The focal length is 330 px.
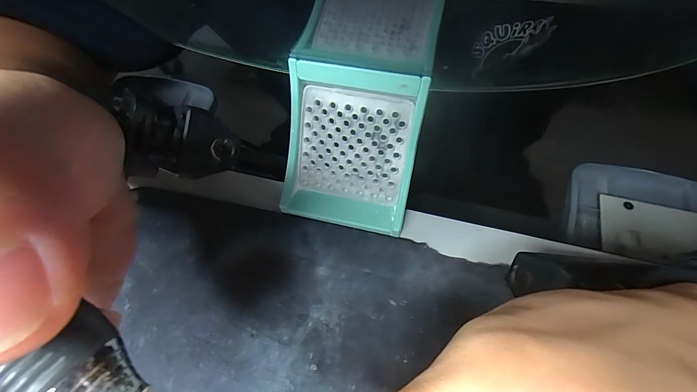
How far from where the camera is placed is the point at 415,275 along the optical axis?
0.186m

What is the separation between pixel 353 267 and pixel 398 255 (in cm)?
2.7

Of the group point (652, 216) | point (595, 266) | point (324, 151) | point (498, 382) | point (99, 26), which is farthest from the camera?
point (652, 216)

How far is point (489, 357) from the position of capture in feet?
0.251

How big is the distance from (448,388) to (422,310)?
10.6cm

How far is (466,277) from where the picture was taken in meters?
0.184

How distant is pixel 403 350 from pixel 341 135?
122mm

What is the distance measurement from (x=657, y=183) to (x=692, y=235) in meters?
0.052

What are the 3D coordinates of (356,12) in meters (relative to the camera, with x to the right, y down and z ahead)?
(0.005, -0.110, 0.196)

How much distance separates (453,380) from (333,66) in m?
0.151

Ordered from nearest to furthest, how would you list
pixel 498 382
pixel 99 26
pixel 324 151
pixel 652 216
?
pixel 498 382 < pixel 324 151 < pixel 99 26 < pixel 652 216

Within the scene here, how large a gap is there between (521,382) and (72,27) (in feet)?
1.038

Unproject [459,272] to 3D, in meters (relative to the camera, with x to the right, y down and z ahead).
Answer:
(0.062, 0.043, 0.186)

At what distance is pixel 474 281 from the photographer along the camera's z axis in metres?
0.182

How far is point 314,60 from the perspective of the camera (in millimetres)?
173

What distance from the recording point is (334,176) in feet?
0.666

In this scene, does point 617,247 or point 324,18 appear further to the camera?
point 617,247

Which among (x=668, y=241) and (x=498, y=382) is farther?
(x=668, y=241)

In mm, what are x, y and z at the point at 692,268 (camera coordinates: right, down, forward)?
(110, 23, 106)

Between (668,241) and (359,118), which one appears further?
(668,241)

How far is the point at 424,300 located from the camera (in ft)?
0.590

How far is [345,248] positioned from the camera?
7.70 inches

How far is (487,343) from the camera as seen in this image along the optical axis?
0.259 ft
